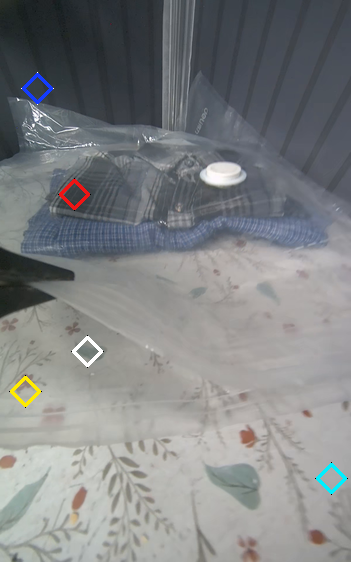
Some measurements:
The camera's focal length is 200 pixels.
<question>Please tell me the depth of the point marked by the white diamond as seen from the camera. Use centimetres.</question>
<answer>It's 16.8 centimetres away.</answer>
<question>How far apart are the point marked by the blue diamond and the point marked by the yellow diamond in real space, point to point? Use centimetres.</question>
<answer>My estimate is 54.2 centimetres.</answer>
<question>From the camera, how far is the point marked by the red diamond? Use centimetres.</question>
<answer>The point marked by the red diamond sits about 25.3 centimetres away.</answer>
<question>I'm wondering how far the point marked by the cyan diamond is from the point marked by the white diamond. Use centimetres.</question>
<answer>18.2 centimetres</answer>
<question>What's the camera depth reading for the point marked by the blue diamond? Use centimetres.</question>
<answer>Around 38.7 centimetres.</answer>
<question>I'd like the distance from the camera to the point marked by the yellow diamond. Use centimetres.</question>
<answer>14.8 centimetres.</answer>
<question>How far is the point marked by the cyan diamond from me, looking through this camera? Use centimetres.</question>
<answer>Roughly 12.6 centimetres.</answer>
